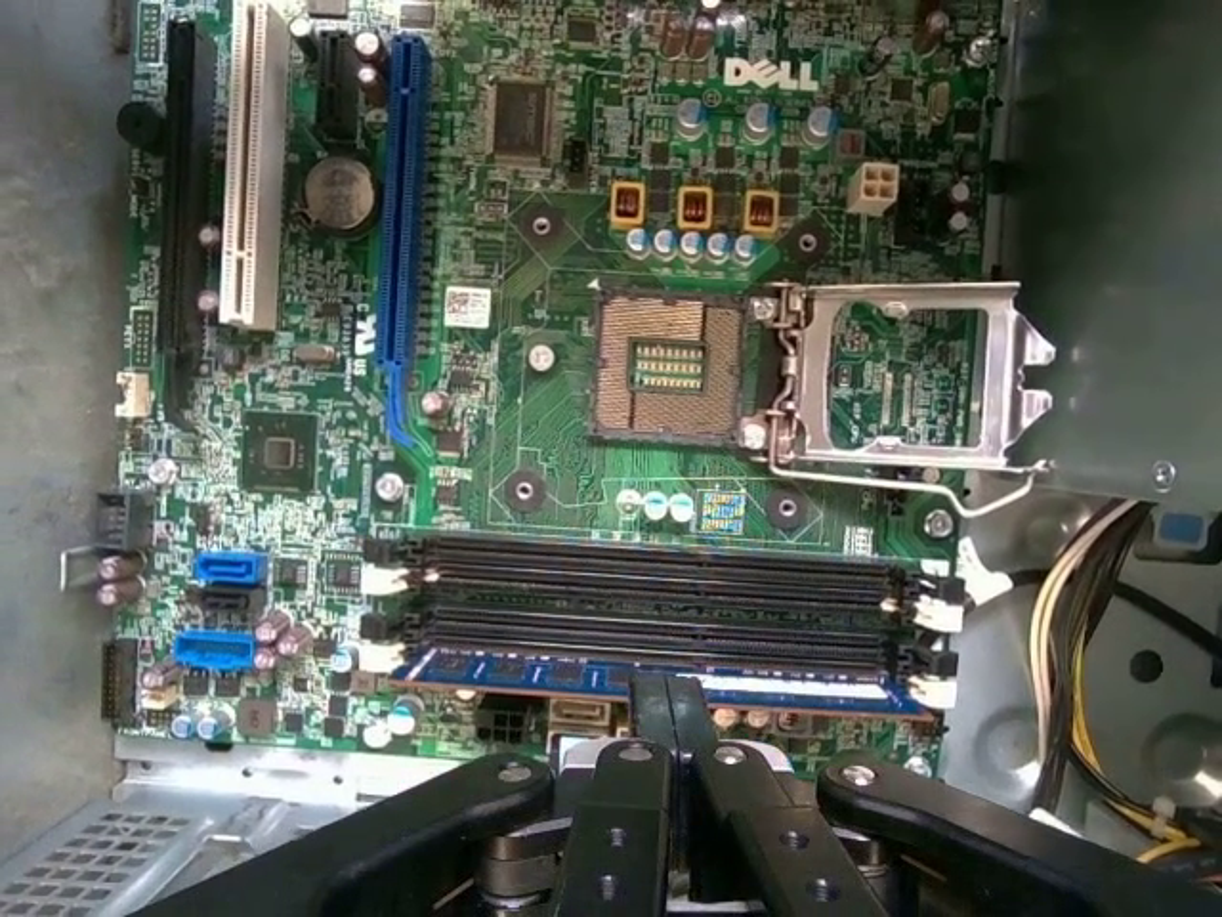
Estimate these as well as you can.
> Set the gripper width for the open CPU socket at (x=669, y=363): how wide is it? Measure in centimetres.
4.0 cm
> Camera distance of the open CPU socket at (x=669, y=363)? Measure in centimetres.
21.3 cm
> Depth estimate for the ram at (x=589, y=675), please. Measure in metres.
0.200 m
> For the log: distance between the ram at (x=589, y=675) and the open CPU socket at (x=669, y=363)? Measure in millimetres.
88 mm
